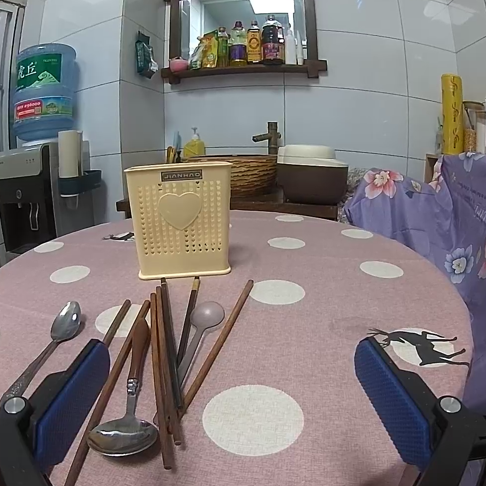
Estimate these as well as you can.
[INFO] the cream plastic utensil holder @ x=181, y=226 - width: 130 millimeters.
[INFO] the wooden-handled spoon @ x=129, y=410 depth (from camera): 198 millimeters.
[INFO] straight-line distance the wooden-handled spoon @ x=129, y=410 to the pale pinkish spoon @ x=204, y=326: 124 millimeters.
[INFO] distant one of the cream plastic utensil holder @ x=181, y=226, the round table @ x=330, y=331: The cream plastic utensil holder.
